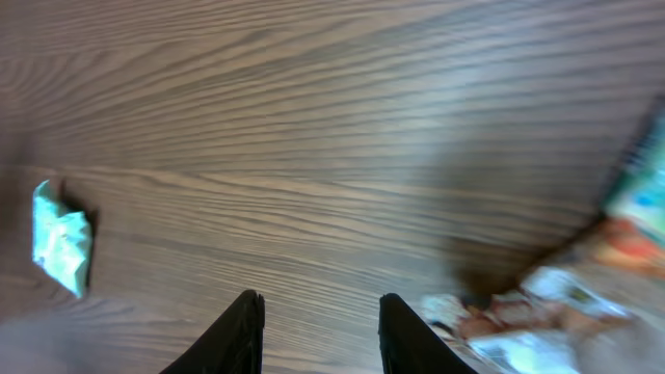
What's the depth of the spot at pixel (231, 249) in this frame? A rough figure will do.
Answer: The camera is 13 in from the spot at pixel (231, 249).
What's the depth of the spot at pixel (607, 235) in this frame? A rough figure will do.
Answer: The camera is 7 in from the spot at pixel (607, 235).
What's the depth of the spot at pixel (575, 212) in this frame? A rough figure will do.
Answer: The camera is 8 in from the spot at pixel (575, 212).
What's the depth of the spot at pixel (397, 208) in this frame? A rough figure will do.
Answer: The camera is 10 in from the spot at pixel (397, 208).
What's the depth of the spot at pixel (650, 156) in this frame? A rough figure will do.
Answer: The camera is 7 in from the spot at pixel (650, 156).
What's the depth of the spot at pixel (370, 122) in this frame? A rough figure will do.
Answer: The camera is 10 in from the spot at pixel (370, 122).
Tell me the distance between the camera and the spot at pixel (456, 297). A rough figure will do.
Answer: Estimated at 10 in.
